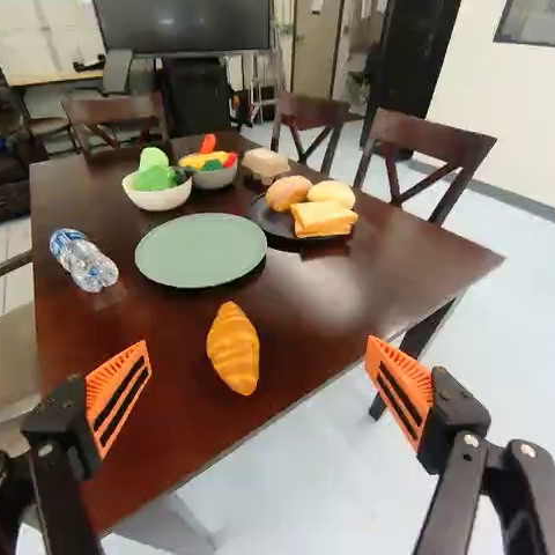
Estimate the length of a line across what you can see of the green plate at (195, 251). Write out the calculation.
Actual span ≈ 25.1 cm
Endpoints: (134, 257), (266, 245)
Apparent span = √((266 - 134)² + (257 - 245)²) = 133 px
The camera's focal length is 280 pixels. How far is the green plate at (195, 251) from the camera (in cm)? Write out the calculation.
Depth = focal length × actual span / apparent span = 280 × 25.1 / 133 = 52.8 cm
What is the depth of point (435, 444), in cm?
11.5
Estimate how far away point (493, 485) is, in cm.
10.5
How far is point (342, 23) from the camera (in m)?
4.13
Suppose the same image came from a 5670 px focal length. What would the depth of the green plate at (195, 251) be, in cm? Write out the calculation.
Depth = focal length × actual span / apparent span = 5670 × 25.1 / 133 = 1070.1 cm
